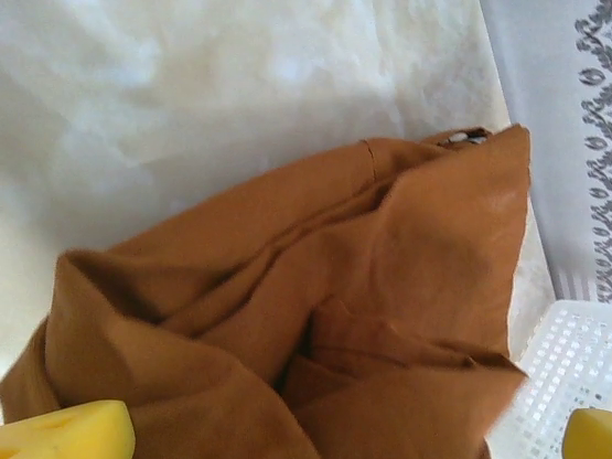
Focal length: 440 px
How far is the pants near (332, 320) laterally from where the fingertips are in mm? 6 mm to the left.
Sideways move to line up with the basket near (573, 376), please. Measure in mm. 221 mm to the right.
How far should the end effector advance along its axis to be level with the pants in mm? Roughly 63 mm.
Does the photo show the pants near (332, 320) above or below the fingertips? Above.
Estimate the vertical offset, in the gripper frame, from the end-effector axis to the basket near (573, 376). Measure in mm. 208 mm down.
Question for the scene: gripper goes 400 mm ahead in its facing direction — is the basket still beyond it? No.
